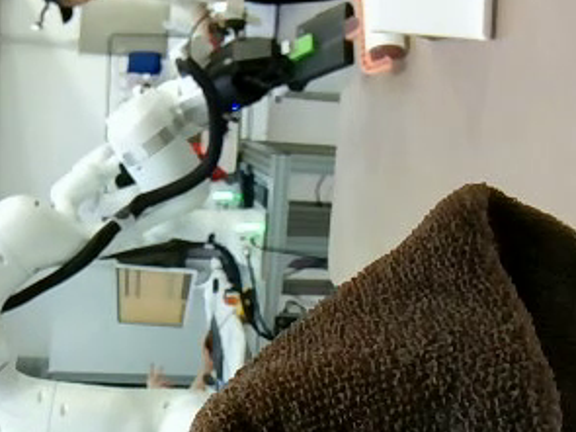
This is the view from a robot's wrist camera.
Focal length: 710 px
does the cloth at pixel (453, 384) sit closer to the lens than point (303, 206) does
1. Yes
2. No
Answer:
1. Yes
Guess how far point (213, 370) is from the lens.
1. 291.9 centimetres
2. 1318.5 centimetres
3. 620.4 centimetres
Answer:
1. 291.9 centimetres
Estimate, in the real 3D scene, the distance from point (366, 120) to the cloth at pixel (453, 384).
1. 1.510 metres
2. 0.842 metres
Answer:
2. 0.842 metres
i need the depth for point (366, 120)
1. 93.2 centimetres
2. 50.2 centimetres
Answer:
1. 93.2 centimetres
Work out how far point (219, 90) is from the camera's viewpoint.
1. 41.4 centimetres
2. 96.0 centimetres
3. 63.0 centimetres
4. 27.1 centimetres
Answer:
2. 96.0 centimetres
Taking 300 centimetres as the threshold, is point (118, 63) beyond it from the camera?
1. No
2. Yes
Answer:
2. Yes
